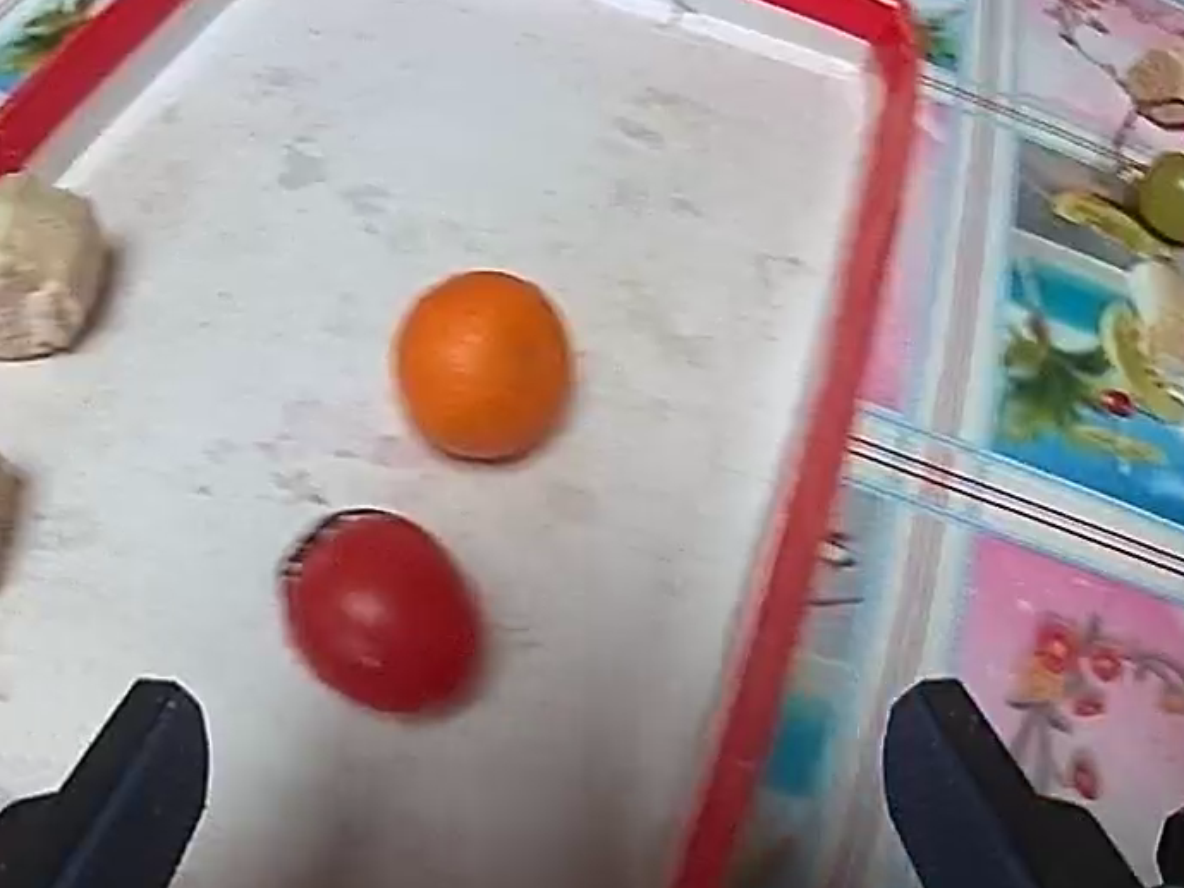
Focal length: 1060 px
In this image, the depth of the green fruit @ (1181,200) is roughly 10.3 inches.
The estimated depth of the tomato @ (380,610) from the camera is 6.4 inches.
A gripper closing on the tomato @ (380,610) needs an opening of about 1.4 inches.
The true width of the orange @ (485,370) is 1.3 inches.
